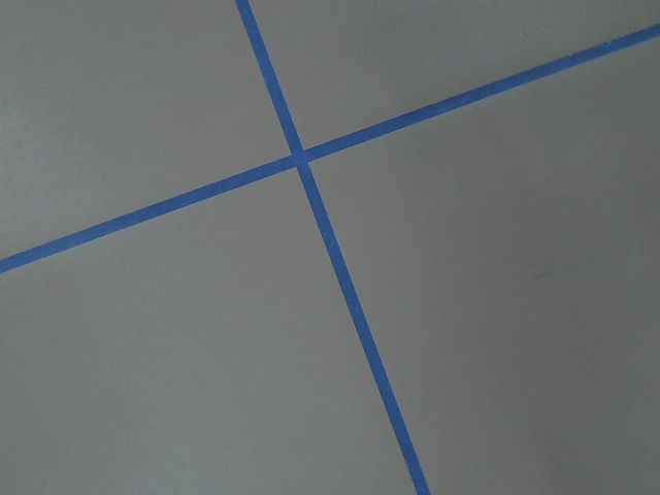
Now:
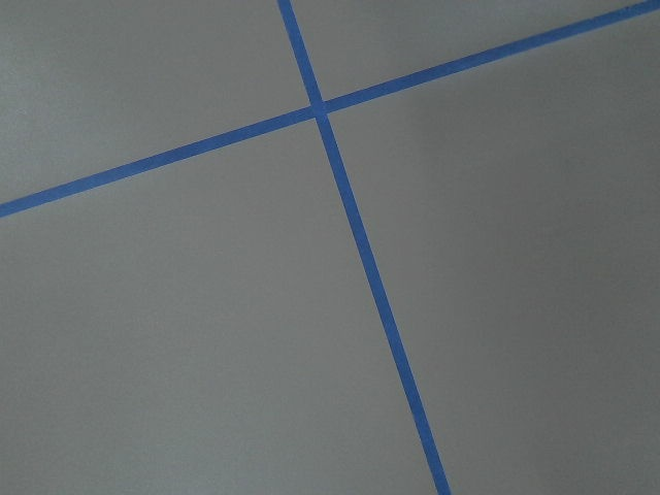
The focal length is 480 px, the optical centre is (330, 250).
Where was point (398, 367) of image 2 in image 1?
[390, 415]
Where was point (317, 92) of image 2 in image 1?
[297, 141]
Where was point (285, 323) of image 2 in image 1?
[274, 375]
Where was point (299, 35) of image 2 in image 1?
[277, 84]
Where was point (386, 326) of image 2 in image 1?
[376, 374]
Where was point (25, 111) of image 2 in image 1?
[1, 171]
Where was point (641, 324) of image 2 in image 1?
[632, 361]
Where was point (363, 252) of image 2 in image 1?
[350, 300]
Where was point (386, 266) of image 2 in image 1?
[373, 314]
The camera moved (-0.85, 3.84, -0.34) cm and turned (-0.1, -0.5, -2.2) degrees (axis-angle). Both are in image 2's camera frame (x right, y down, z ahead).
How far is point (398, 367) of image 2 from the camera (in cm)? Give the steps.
In image 1: (390, 415)
Lens distortion: small
Corrected for the turn = (390, 415) rotated by (0.1, 0.5, 2.2) degrees = (388, 417)
Disparity in y = 417 - 367 = 50 px
Pixels from centre = 417 - 250 = 167 px
Depth = (focal length * move down - pixels from centre * move ahead) / disparity = (480 * 3.84 - 167 * (-0.34)) / 50 = (1843.2 - (-56.78)) / 50 = 1899.98 / 50 = 38.0 cm
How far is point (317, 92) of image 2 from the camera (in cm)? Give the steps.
In image 1: (297, 141)
Lens distortion: small
Corrected for the turn = (297, 141) rotated by (0.1, 0.5, 2.2) degrees = (305, 139)
Disparity in y = 139 - 92 = 47 px
Pixels from centre = 139 - 250 = -111 px
Depth = (focal length * move down - pixels from centre * move ahead) / disparity = (480 * 3.84 - (-111) * (-0.34)) / 47 = (1843.2 - 37.74) / 47 = 1805.46 / 47 = 38.4 cm
